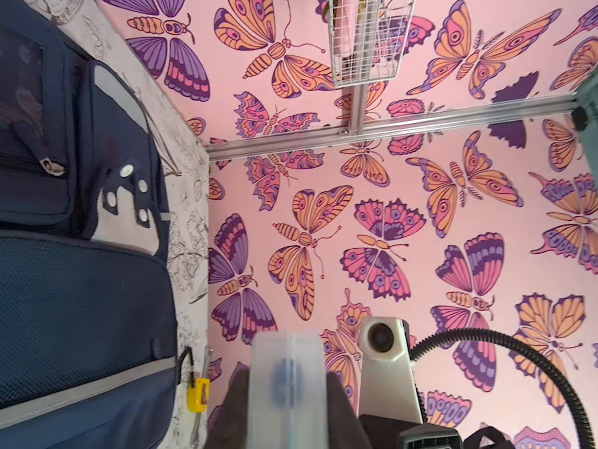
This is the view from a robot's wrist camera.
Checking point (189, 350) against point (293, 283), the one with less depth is point (189, 350).
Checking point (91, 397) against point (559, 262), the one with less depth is point (91, 397).
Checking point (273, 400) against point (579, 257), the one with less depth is point (273, 400).
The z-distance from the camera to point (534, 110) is 86cm.
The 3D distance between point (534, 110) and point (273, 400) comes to 104cm.
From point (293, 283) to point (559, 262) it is 61cm.
